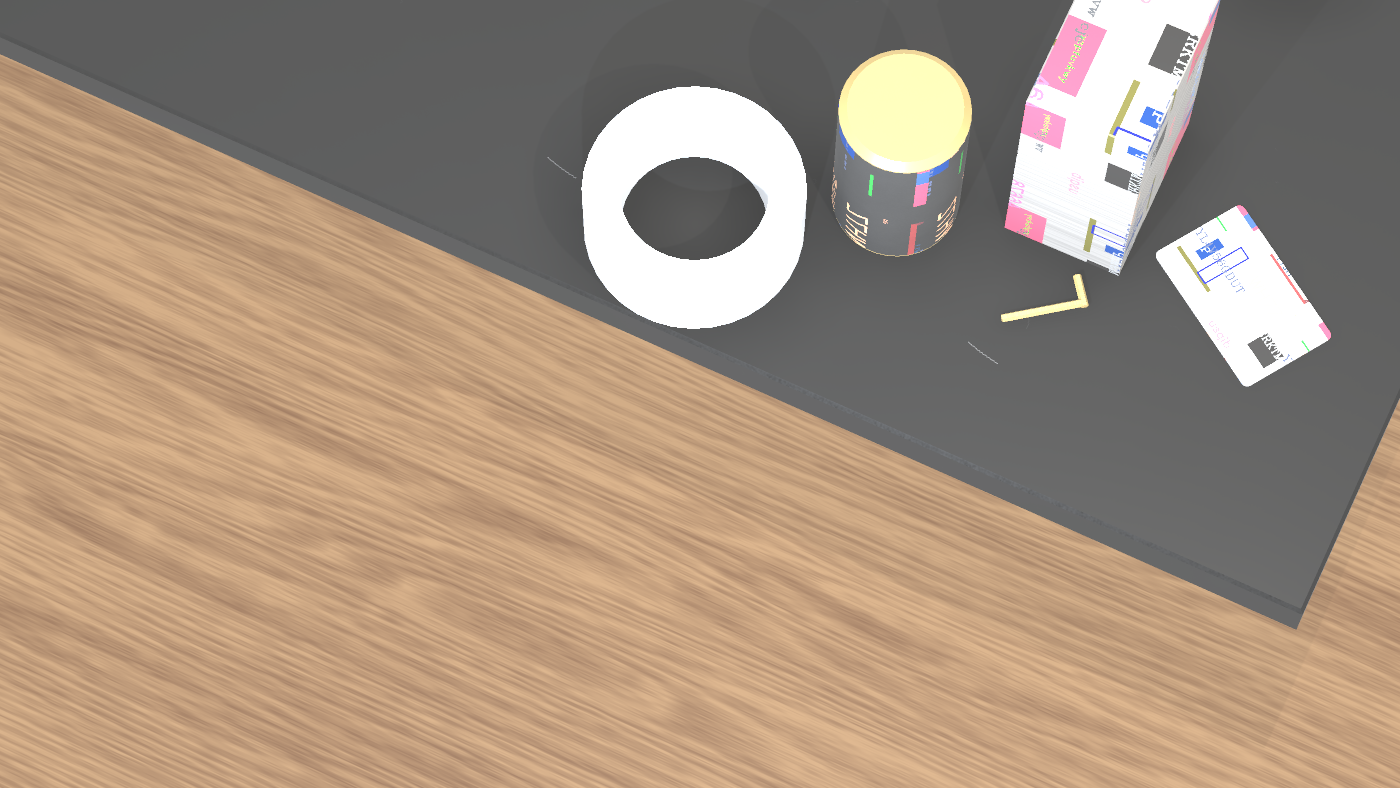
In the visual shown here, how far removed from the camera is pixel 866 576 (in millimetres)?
3170

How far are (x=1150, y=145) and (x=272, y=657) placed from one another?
1018 mm

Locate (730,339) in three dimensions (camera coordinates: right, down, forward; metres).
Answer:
(0.016, -0.028, 2.456)

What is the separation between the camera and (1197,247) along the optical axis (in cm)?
247.3

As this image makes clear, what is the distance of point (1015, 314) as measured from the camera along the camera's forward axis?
2.457 m

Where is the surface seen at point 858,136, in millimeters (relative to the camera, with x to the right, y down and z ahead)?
(78, -127, 2362)

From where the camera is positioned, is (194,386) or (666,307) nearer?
(666,307)

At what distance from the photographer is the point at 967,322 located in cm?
246.0

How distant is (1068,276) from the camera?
2.468m

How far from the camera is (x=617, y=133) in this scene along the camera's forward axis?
2442 millimetres

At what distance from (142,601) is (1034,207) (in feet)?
3.064

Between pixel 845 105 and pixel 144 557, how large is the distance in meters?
0.950

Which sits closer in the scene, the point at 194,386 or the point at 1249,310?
the point at 1249,310

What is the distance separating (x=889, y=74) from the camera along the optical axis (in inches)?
93.42

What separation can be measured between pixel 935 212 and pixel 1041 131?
0.327 feet

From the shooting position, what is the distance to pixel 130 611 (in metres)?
3.160

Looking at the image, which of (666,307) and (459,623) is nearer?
(666,307)
